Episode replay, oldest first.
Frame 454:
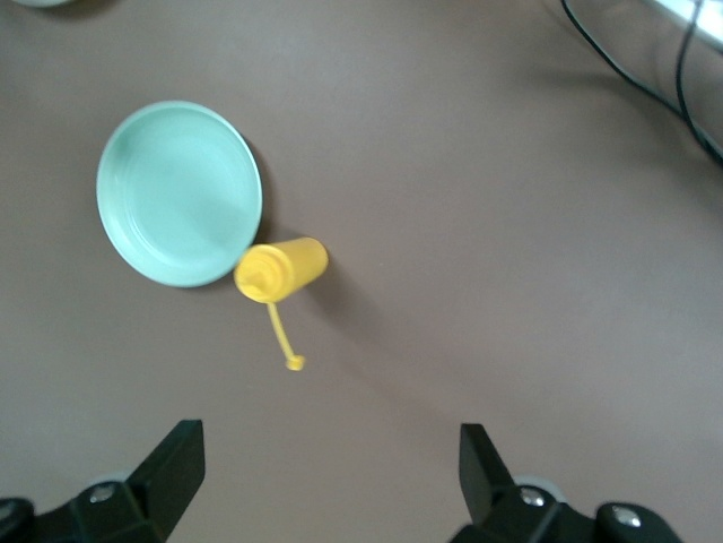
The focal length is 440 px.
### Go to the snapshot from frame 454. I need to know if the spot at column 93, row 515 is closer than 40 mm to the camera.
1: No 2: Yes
1

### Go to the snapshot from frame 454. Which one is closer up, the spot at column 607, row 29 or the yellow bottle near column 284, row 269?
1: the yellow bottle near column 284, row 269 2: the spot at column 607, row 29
1

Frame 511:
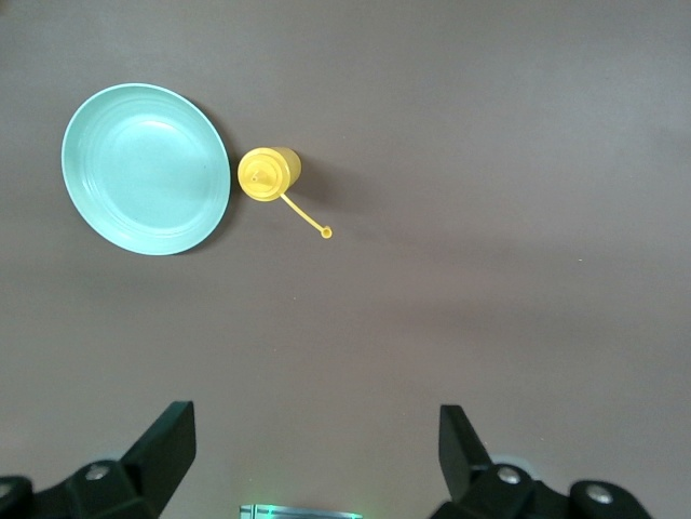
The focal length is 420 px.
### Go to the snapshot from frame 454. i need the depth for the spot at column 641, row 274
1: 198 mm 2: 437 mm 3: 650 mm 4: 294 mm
2

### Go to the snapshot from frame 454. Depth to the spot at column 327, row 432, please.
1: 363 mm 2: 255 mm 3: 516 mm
3

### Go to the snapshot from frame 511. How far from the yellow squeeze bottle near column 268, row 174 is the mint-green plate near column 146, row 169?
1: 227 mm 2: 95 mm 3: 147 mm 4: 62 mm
1

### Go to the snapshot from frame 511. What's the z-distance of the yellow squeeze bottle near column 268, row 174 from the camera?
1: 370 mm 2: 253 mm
1

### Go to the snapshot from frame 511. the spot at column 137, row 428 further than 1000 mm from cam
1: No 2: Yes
1

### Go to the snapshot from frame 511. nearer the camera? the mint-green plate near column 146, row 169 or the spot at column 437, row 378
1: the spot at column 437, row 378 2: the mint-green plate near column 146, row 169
2

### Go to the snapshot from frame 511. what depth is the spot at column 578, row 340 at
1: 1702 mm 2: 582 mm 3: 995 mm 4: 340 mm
2

